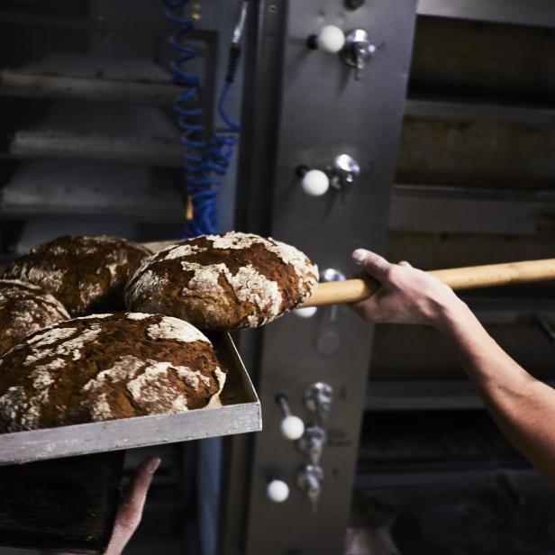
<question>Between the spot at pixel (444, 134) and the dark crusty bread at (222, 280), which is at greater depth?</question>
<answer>The spot at pixel (444, 134)</answer>
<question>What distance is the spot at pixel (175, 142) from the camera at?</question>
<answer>2.08 metres</answer>
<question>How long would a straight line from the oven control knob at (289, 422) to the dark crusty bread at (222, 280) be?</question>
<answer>0.63 metres</answer>
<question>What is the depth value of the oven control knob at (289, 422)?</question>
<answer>1.79 metres</answer>
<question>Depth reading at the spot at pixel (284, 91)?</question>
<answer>1.67 metres</answer>
